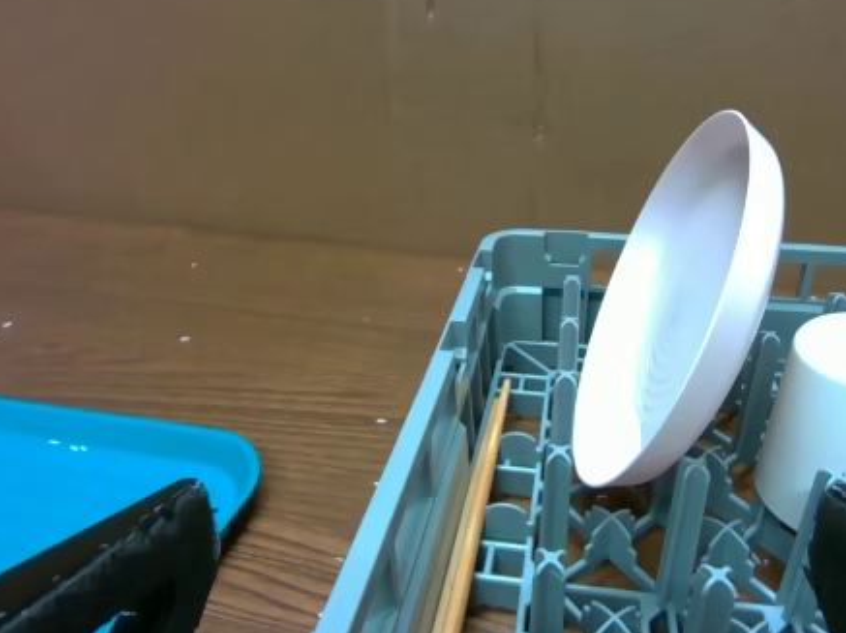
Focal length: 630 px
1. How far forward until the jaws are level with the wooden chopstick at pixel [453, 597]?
That'd be 10.2 centimeters.
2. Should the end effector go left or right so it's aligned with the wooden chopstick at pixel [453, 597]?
For the wooden chopstick at pixel [453, 597], it's left.
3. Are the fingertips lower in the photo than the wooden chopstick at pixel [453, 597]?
No.
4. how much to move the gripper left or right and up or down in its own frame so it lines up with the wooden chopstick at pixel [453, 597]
The gripper should go 2.3 centimeters to the left and 14.4 centimeters down.
